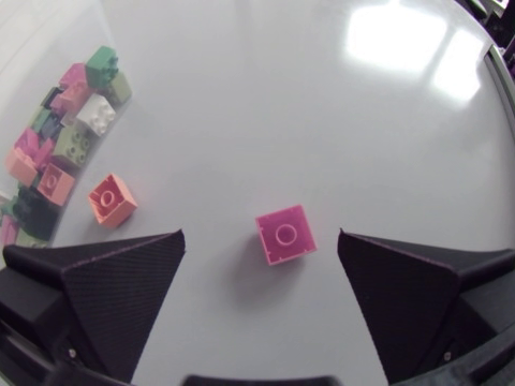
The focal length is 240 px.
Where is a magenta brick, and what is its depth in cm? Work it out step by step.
Pixel: (285, 235)
Endpoints: (261, 242), (309, 227)
Apparent span = √((309 - 261)² + (242 - 227)²) = 50 px
Real span ≈ 3.2 cm
Depth = focal length · real span / apparent span = 240 · 3.2 / 50 = 15.4 cm
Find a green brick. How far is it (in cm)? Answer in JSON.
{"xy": [102, 64], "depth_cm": 17.5}
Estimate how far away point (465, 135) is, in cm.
19.4
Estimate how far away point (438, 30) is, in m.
0.278
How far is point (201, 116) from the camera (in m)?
0.214
